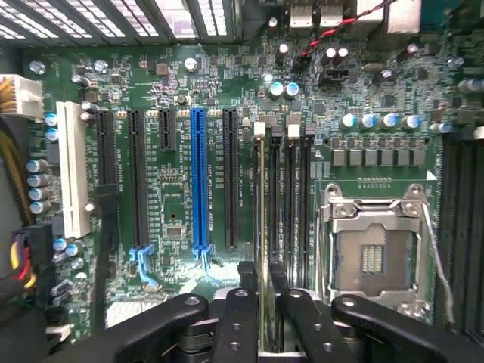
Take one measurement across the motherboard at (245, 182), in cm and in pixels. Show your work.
Actual span ≈ 26.8 cm
Endpoints: (35, 194), (440, 172)
Span in pixels = sqrt((440 - 35)^2 + (194 - 172)^2) = 406 px
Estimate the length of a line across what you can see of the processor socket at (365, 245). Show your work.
Actual span ≈ 7.5 cm
Endpoints: (317, 245), (428, 246)
Span in pixels = sqrt((428 - 317)^2 + (246 - 245)^2) = 111 px
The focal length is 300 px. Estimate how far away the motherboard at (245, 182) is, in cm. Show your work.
Depth = focal length * actual span / span in pixels = 300 * 26.8 / 406 = 19.8 cm
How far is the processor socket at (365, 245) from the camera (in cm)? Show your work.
Depth = focal length * actual span / span in pixels = 300 * 7.5 / 111 = 20.3 cm
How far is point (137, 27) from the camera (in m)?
0.167
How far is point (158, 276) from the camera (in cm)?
20.6
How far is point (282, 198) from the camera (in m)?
0.198
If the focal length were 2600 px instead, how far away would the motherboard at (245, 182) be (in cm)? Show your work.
Depth = focal length * actual span / span in pixels = 2600 * 26.8 / 406 = 171.6 cm
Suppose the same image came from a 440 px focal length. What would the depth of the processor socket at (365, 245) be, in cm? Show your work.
Depth = focal length * actual span / span in pixels = 440 * 7.5 / 111 = 29.7 cm
